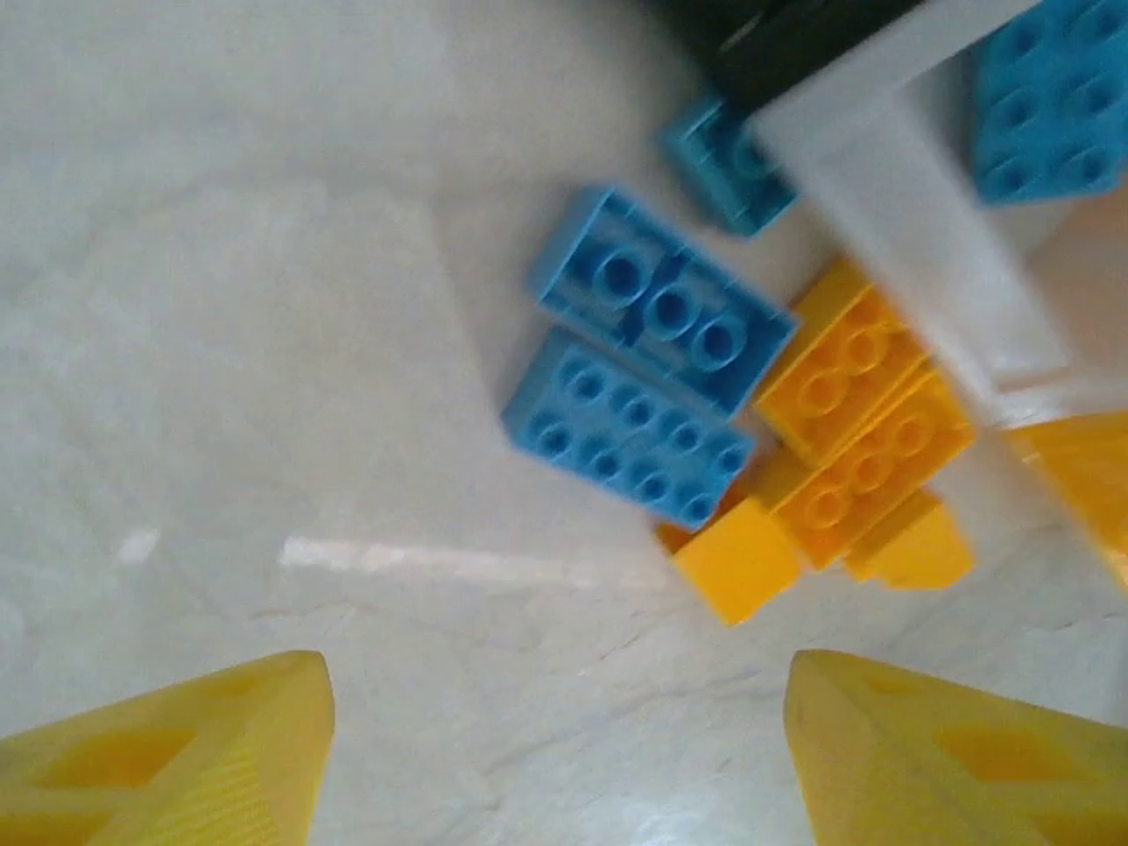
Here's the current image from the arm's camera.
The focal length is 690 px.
If I crop a thin strip at a time from the right side, which of the small yellow lego seen at (852,353) or the long blue lego seen at (586,415) stays in the picture longer? The long blue lego
If the image were flipped horizontally, which would be further left, the small yellow lego seen at (852,353) or the long blue lego seen at (586,415)? The small yellow lego
